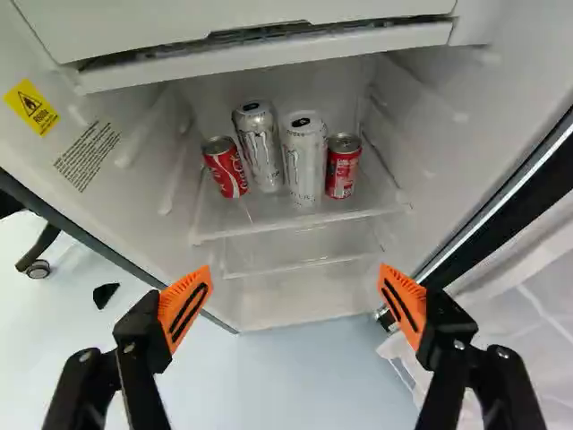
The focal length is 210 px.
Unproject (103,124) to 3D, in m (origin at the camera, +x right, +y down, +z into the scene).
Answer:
(-0.202, -0.105, 0.219)

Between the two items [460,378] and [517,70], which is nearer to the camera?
[460,378]

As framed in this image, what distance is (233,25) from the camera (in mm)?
163

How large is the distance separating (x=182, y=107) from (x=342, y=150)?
32.2 cm

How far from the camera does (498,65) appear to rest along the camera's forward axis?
0.640ft

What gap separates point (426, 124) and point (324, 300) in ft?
1.73

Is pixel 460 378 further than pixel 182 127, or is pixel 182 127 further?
pixel 182 127

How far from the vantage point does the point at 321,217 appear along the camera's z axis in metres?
0.39

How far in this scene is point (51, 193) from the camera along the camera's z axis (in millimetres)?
166

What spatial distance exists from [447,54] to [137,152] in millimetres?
400

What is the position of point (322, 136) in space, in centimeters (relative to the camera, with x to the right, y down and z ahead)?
(3.6, -11.7, 28.2)

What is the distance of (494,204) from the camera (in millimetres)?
247

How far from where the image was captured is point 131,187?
251 millimetres

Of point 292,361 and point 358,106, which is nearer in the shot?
point 358,106

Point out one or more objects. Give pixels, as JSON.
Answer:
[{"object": "shelf", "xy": [269, 221]}]

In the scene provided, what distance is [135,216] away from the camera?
0.25 metres

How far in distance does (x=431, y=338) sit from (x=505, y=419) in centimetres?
3.9

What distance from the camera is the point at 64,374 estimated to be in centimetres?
9.0
